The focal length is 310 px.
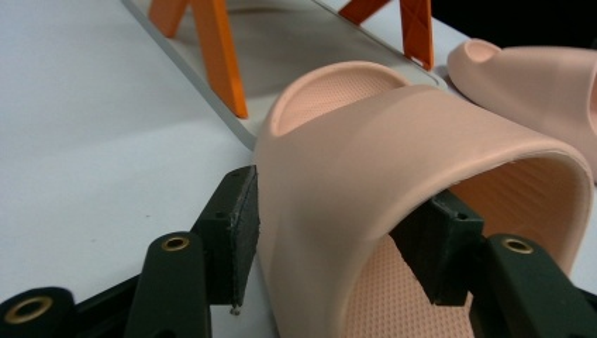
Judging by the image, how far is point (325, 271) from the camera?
0.267ft

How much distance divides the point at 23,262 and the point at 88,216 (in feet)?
0.088

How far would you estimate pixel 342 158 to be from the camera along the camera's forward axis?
8.8cm

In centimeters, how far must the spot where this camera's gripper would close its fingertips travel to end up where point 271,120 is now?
5.3

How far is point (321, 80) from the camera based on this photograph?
168 mm

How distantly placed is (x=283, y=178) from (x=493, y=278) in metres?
0.069

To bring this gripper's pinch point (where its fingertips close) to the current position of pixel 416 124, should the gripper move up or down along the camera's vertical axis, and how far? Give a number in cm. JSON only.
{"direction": "up", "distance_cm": 2.0}

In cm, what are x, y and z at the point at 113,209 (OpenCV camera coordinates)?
(-8.6, 1.8, 14.1)

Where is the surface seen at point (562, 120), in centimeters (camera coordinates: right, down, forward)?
(23.2, -4.3, 26.6)

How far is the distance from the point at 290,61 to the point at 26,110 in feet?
0.611

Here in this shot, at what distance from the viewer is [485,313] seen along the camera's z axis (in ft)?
0.210

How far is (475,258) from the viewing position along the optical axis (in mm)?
70

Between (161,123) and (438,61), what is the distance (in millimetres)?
354

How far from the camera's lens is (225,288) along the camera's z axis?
0.232ft

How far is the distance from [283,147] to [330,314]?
0.215ft

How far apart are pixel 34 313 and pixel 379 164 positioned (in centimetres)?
7.5

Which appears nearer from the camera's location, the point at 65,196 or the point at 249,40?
the point at 65,196

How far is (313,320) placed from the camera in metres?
0.084

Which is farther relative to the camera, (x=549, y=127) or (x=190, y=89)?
(x=549, y=127)

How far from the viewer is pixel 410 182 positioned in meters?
0.072

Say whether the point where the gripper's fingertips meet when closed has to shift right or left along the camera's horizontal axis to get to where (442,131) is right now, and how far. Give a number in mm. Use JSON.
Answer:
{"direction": "right", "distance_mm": 29}

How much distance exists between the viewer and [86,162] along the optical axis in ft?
0.508

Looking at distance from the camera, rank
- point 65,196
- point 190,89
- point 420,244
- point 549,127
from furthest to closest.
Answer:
point 549,127, point 190,89, point 65,196, point 420,244

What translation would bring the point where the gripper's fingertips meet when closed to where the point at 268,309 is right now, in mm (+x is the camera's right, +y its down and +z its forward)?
(-22, 50, 12)

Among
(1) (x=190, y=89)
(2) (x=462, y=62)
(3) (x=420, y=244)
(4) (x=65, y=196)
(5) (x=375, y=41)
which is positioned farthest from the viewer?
(5) (x=375, y=41)

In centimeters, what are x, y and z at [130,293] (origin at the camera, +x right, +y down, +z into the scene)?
(-3.4, 2.5, 6.2)

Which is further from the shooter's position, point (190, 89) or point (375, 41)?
point (375, 41)
